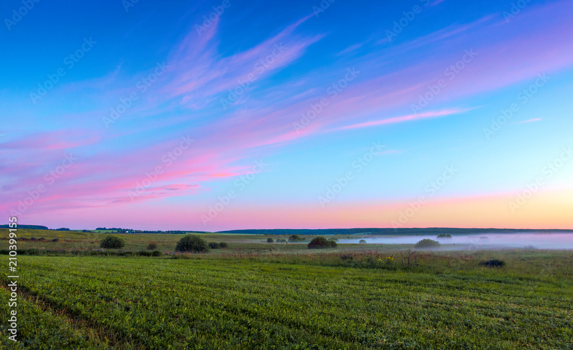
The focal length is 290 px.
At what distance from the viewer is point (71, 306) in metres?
8.76

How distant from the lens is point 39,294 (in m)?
9.99

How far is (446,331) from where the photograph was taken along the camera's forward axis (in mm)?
8195

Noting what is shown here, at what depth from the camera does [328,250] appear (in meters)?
54.7

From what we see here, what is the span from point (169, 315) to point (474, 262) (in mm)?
25118

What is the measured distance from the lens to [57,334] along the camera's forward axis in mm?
6703

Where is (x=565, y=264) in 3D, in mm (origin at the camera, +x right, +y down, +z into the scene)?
(24196, 7808, 25125)

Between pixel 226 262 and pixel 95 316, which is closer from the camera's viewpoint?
pixel 95 316

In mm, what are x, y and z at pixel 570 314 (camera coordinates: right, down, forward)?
(10054, 4930, 10250)

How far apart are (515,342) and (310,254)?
2444 centimetres

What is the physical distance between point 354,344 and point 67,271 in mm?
15991

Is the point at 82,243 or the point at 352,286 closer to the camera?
the point at 352,286

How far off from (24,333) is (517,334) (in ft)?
41.5

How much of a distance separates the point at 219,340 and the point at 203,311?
7.40ft

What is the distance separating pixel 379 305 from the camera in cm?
1069

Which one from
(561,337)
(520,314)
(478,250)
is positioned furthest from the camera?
(478,250)

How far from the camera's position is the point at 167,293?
36.7 feet

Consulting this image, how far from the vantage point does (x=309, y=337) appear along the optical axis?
7.25 meters

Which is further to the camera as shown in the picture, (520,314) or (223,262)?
(223,262)

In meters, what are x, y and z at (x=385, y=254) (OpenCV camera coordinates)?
(9.67, 7.79, 28.31)

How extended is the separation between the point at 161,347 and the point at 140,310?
266 cm

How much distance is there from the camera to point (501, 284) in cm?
1566

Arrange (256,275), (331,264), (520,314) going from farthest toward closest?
1. (331,264)
2. (256,275)
3. (520,314)
